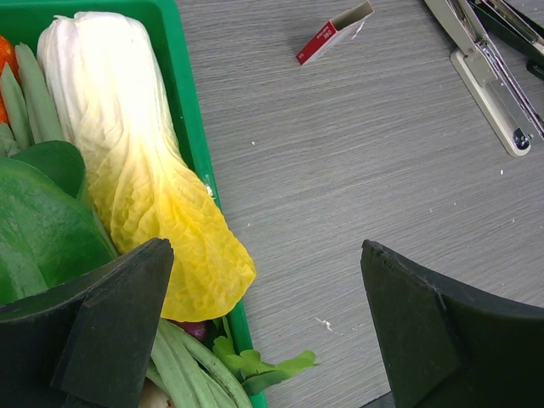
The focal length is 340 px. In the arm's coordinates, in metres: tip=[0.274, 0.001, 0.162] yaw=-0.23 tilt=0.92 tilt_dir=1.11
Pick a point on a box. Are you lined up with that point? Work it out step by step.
Box: at (23, 17)
Where the gripper would land if lowered straight down: (238, 236)
Offset right in the picture ~ -0.124 m
Offset up in the picture ~ 0.131 m
Picture right, in the arm's axes = (cos(yaw), sin(yaw)) = (cos(-0.23), sin(-0.23)) = (0.974, -0.228)
Picture up, in the arm's axes = (-sin(yaw), cos(yaw)) = (0.228, 0.974)
Move = offset right * picture right + offset up * picture up = -0.124 * (0.974, -0.228) + 0.131 * (0.228, 0.974) = (-0.091, 0.156) m
Goal = tip + move = (0.274, 0.001) + (-0.091, 0.156) = (0.183, 0.157) m
Length of the move = sqrt((-0.091)**2 + 0.156**2) = 0.181 m
Lined up (within 0.02 m)? 0.181 >= 0.02, so no
